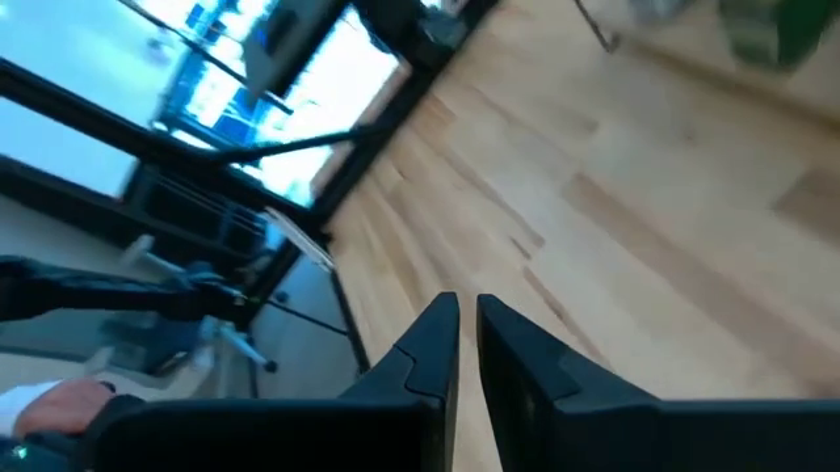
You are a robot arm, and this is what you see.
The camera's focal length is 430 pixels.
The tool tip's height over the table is 28.2 cm.
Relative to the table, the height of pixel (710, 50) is 4.3 cm.
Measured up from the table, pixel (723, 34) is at 4.4 cm.
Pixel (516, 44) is 0.0 cm above the table.
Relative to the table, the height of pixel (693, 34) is 4.4 cm.
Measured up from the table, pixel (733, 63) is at 4.3 cm.
